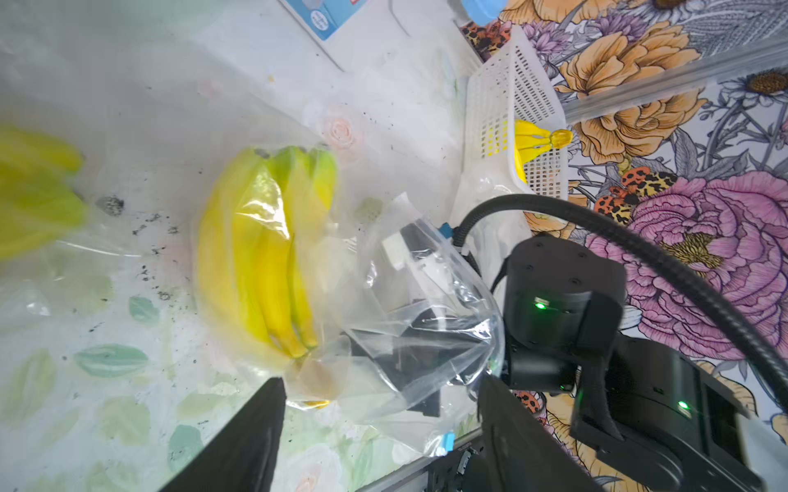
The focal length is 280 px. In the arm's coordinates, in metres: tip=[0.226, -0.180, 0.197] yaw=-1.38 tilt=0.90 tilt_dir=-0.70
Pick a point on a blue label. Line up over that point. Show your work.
Blue label: pixel (329, 17)
Where the gripper would land: (227, 311)
Error right in the picture ≈ 0.073 m
Error up in the picture ≈ 0.257 m
Picture right, in the arm's axes = (cos(yaw), sin(yaw)) = (cos(-1.38), sin(-1.38)) = (0.190, -0.982)
Picture up, in the arm's axes = (-sin(yaw), cos(yaw)) = (0.982, 0.190)
Move = error right × picture right + error up × picture up = 0.073 × (0.190, -0.982) + 0.257 × (0.982, 0.190) = (0.266, -0.023) m
New position = tip + move = (0.226, -0.180) + (0.266, -0.023) = (0.492, -0.203) m
Distance to move = √(0.266² + (-0.023)²) = 0.267 m
Lined up before the move (within 0.02 m)? 0.267 ≥ 0.02, so no
